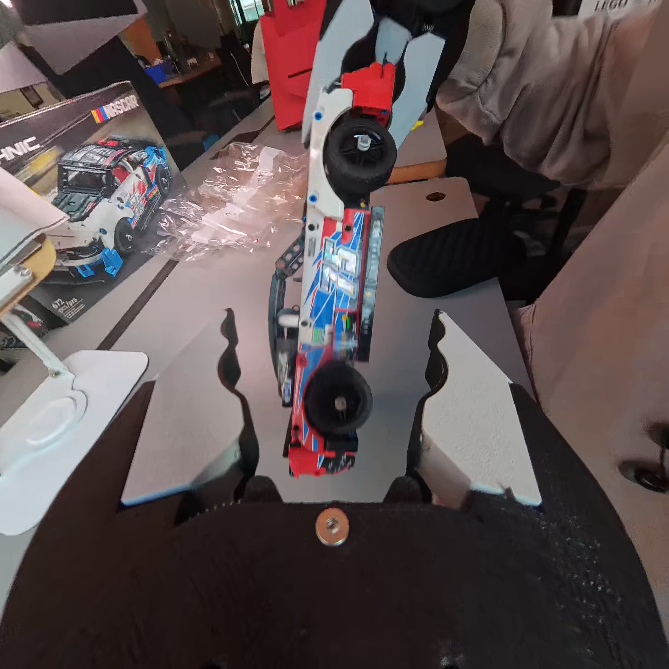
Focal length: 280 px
farthest of the dark cardboard box near [98, 174] and the lego car near [333, 289] = dark cardboard box
the grey table near [202, 289] camera range (mm) = 504
depth reading for the spot at pixel [150, 439] (mm) = 69
the spot at pixel [666, 579] to the dark cardboard box near [98, 174] straight line (mm) = 811
